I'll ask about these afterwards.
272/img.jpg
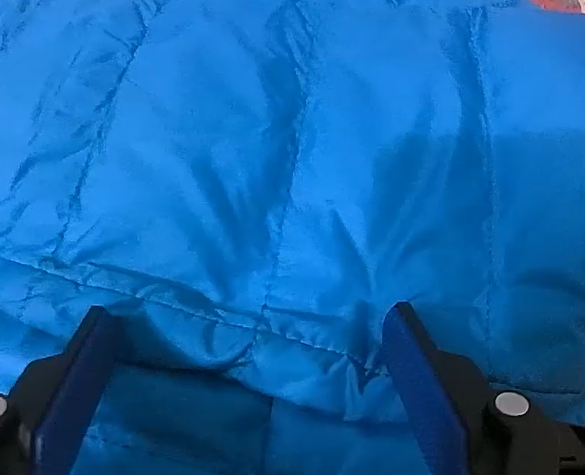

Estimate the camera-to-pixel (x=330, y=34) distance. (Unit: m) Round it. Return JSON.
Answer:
{"estimate_m": 0.17}
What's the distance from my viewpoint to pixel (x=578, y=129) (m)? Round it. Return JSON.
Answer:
{"estimate_m": 0.13}
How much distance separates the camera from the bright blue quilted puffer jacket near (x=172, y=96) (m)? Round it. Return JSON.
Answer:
{"estimate_m": 0.15}
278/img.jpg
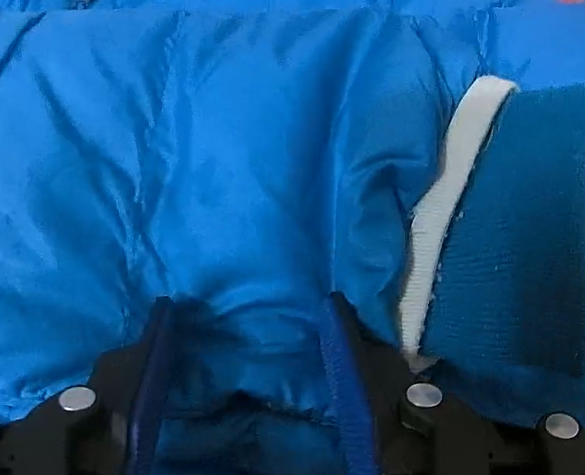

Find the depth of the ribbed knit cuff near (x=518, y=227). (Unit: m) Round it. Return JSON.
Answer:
{"estimate_m": 0.10}
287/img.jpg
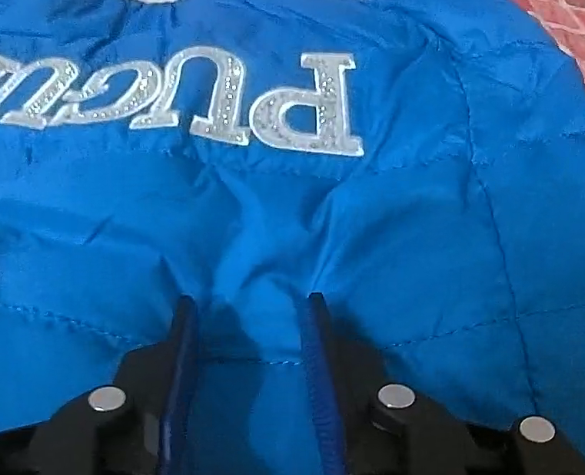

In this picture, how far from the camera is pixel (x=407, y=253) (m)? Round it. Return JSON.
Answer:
{"estimate_m": 0.13}
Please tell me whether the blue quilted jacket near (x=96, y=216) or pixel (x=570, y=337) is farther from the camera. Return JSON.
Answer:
{"estimate": "blue quilted jacket near (x=96, y=216)"}
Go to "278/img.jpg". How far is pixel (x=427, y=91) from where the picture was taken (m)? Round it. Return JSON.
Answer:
{"estimate_m": 0.11}
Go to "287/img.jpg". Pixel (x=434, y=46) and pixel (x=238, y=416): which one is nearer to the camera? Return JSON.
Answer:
{"estimate": "pixel (x=238, y=416)"}
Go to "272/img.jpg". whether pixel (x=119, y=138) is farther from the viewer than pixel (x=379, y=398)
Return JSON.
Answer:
{"estimate": true}
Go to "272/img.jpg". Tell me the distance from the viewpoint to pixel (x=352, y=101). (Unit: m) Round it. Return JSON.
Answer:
{"estimate_m": 0.16}
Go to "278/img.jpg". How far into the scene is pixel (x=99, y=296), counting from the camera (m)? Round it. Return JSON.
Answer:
{"estimate_m": 0.11}
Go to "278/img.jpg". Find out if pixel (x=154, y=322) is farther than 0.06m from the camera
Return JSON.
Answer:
{"estimate": true}
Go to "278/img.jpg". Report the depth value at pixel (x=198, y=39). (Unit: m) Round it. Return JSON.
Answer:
{"estimate_m": 0.13}
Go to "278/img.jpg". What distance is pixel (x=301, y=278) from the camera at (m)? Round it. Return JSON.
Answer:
{"estimate_m": 0.11}
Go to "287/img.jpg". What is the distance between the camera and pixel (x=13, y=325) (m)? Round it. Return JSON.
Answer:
{"estimate_m": 0.11}
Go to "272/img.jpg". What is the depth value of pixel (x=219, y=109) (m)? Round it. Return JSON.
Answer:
{"estimate_m": 0.15}
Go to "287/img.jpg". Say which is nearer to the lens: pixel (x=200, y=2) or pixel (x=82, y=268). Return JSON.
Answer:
{"estimate": "pixel (x=82, y=268)"}
